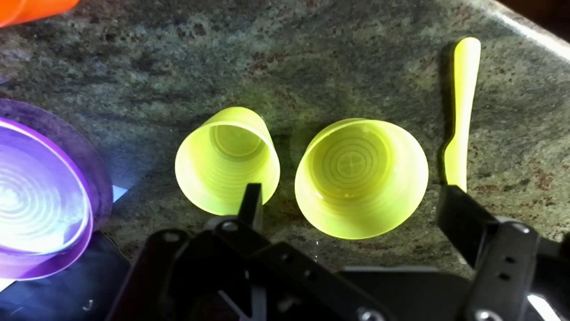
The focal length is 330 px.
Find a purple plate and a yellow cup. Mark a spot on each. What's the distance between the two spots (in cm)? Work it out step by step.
Purple plate: pixel (16, 110), depth ~ 30.0 cm
Yellow cup: pixel (361, 177), depth ~ 33.9 cm
Gap across the image ~ 33.1 cm
Depth gap = 33.9 - 30.0 = 3.9 cm
Distance = sqrt(gap across the image**2 + depth gap**2) = sqrt(33.1**2 + 3.9**2) = 33.3 cm
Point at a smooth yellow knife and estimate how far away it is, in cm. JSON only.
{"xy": [468, 49], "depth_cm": 29.4}
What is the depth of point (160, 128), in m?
0.31
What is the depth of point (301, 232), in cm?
37.0
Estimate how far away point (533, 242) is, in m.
0.11
